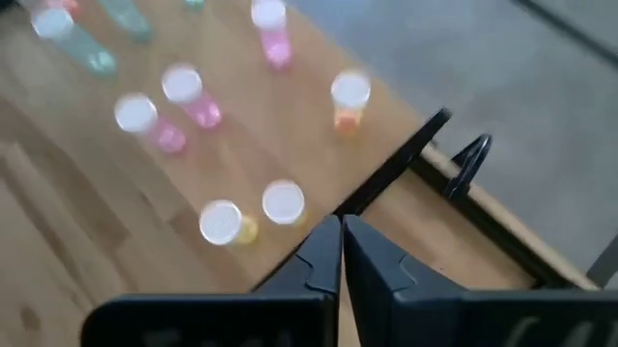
the white cap seen at [282, 198] depth estimate	198 millimeters.
the white cap seen at [282, 198] width estimate	27 millimeters.
the pink bottle seen at [181, 81] z distance from camera	223 millimeters.
